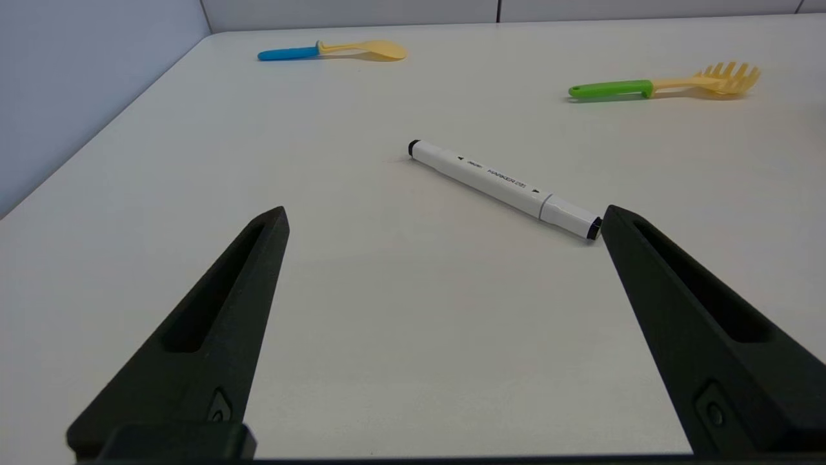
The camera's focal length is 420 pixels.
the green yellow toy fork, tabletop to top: 0.7 in.
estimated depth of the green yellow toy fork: 15.6 in.
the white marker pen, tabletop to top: 0.6 in.
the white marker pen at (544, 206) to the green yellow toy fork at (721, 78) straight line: 11.2 in.
